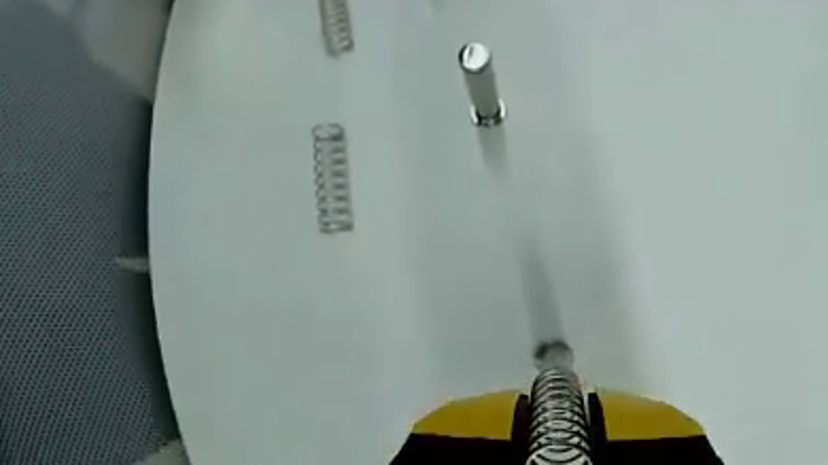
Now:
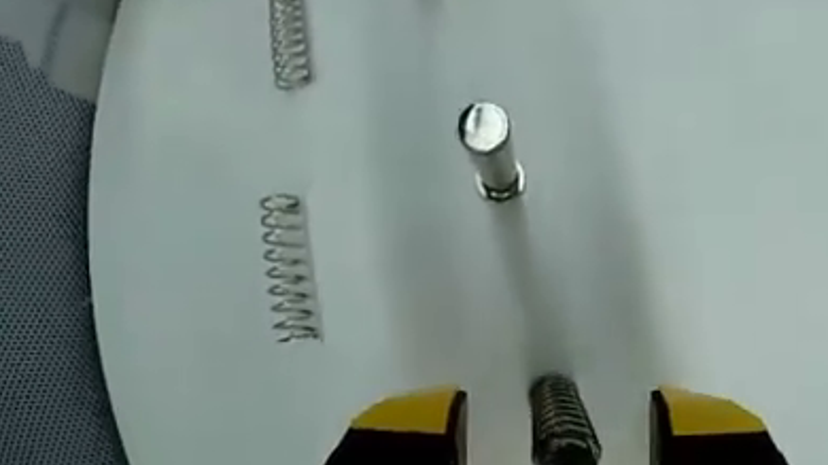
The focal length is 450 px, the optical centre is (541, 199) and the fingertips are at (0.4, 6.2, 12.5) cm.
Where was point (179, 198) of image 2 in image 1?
[239, 135]
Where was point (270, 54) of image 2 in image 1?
[320, 27]
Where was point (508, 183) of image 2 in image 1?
[493, 112]
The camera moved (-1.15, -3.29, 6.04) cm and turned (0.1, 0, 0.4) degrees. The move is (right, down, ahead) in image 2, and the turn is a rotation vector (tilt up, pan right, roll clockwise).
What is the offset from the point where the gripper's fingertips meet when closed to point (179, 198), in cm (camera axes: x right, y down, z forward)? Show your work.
Same point in image 1: (239, 135)
Lens distortion: too large to triangulate
Depth by eye ≈ 14.8 cm
Right of the camera ≈ -15.6 cm
Down from the camera ≈ 0.0 cm
Offset = (right, down, depth) - fingertips = (-15.6, 0.0, 14.8) - (0.4, 6.2, 12.5) = (-16.0, -6.2, 2.3) cm
Between the fingers? no
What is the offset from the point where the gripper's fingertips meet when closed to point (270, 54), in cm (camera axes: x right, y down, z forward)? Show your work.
Same point in image 1: (320, 27)
Lens distortion: too large to triangulate
Depth by eye ≈ 16.0 cm
Right of the camera ≈ -11.6 cm
Down from the camera ≈ -6.2 cm
Offset = (right, down, depth) - fingertips = (-11.6, -6.2, 16.0) - (0.4, 6.2, 12.5) = (-12.0, -12.4, 3.5) cm
Between the fingers? no
